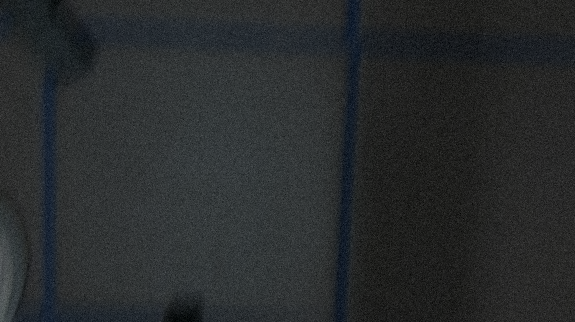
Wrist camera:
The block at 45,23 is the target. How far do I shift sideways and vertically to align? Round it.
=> left: 0.24 m; up: 0.08 m
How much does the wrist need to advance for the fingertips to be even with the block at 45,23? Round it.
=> around 0.32 m
